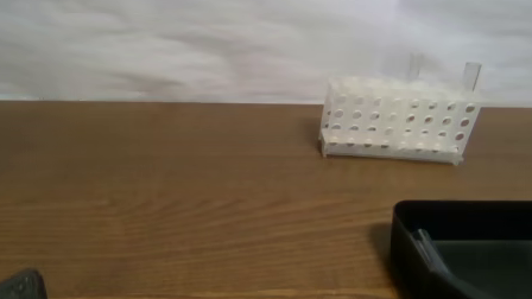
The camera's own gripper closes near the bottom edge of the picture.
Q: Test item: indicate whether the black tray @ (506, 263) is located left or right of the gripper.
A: The black tray @ (506, 263)? right.
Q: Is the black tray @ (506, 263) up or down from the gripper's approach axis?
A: You'd move down.
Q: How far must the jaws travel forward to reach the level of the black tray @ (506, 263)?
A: Approximately 19.8 cm.
